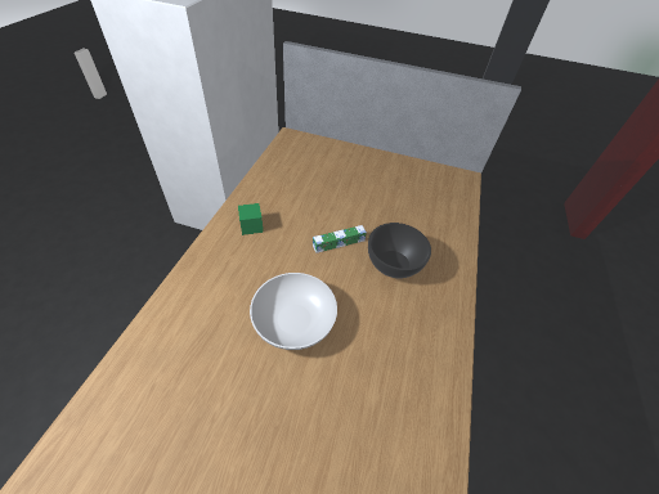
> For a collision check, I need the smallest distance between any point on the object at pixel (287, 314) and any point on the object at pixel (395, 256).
around 12.0 cm
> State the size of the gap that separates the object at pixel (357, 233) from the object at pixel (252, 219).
around 13.0 cm
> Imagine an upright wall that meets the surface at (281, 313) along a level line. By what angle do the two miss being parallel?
around 87°
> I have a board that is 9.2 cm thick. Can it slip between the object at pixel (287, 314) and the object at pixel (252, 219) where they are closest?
yep
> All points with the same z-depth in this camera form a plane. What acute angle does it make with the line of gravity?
around 49°
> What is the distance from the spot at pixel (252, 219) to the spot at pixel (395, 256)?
around 35.5 cm
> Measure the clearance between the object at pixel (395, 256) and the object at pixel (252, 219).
around 26.0 cm
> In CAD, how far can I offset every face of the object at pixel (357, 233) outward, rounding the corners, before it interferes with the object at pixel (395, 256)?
around 3.1 cm
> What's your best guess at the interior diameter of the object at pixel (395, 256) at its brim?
around 13.2 cm
